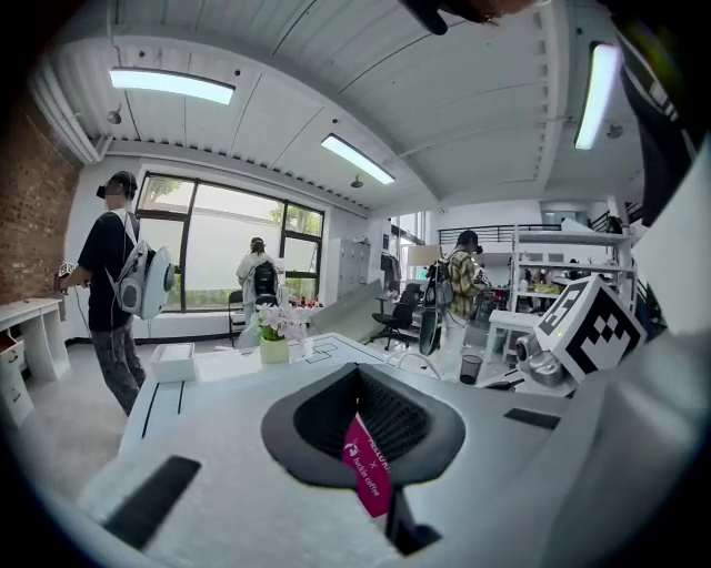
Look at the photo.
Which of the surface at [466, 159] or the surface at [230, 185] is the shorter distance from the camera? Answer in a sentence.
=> Of the surface at [466, 159] and the surface at [230, 185], the camera is closer to the surface at [466, 159].
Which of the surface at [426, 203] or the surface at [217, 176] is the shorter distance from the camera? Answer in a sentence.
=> Of the surface at [426, 203] and the surface at [217, 176], the camera is closer to the surface at [217, 176].
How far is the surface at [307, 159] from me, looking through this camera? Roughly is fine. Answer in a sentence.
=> The range from the camera to the surface at [307, 159] is 2.2 metres.
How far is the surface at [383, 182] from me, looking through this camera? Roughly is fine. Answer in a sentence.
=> The distance between the lens and the surface at [383, 182] is 2.3 metres.
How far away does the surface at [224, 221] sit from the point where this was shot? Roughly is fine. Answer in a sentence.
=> From the viewpoint of this photo, the surface at [224, 221] is 2.4 metres away.
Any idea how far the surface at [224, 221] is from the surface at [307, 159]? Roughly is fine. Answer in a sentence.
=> Taking depth into account, the surface at [224, 221] and the surface at [307, 159] are 1.7 metres apart.
